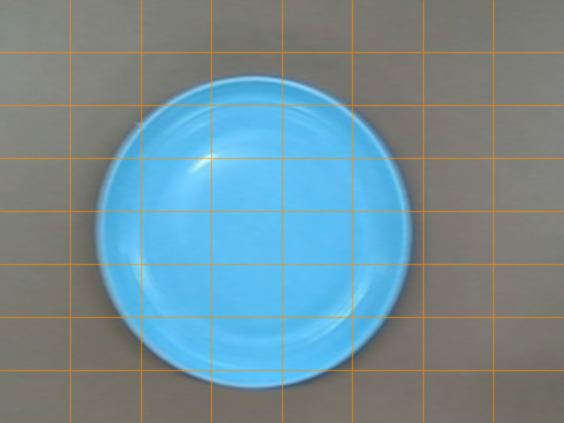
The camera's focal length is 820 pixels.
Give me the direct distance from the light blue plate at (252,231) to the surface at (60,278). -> 13.4 centimetres
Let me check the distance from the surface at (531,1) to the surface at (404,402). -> 27.9 centimetres
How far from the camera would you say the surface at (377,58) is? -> 54.4 centimetres
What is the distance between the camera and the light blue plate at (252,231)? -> 54.6 centimetres
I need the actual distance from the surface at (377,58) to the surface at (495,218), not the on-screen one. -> 13.2 centimetres
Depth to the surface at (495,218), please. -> 54.6 centimetres
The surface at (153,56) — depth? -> 54.7 centimetres
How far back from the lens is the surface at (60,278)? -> 55.4 centimetres
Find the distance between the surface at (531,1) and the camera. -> 54.1 centimetres
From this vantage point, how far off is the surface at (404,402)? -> 55.2 centimetres
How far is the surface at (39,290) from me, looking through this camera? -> 55.4 centimetres
